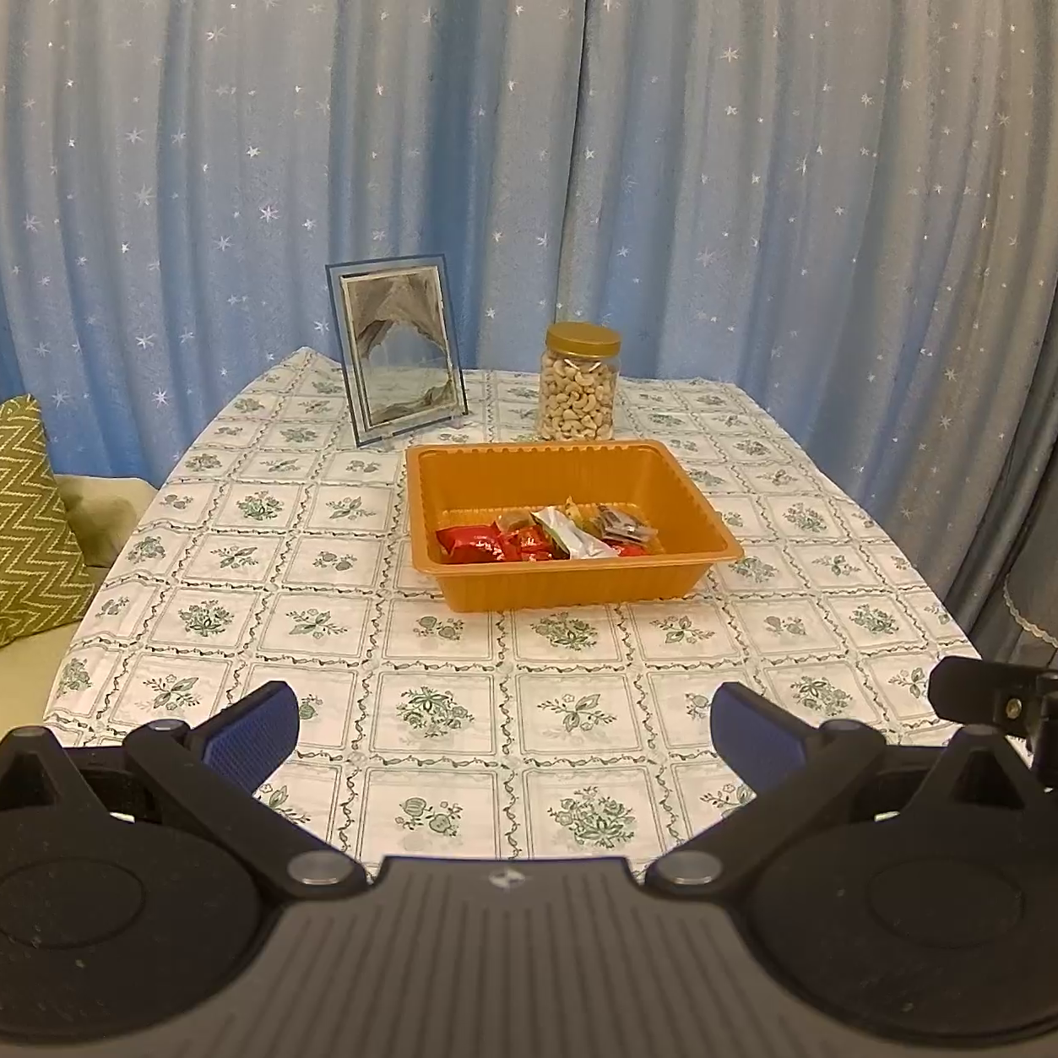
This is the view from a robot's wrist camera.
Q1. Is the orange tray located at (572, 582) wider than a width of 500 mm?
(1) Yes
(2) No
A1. (2) No

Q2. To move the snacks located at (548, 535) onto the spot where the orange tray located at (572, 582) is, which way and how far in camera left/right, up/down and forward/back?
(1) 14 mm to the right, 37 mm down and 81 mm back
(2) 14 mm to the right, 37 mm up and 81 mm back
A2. (1) 14 mm to the right, 37 mm down and 81 mm back

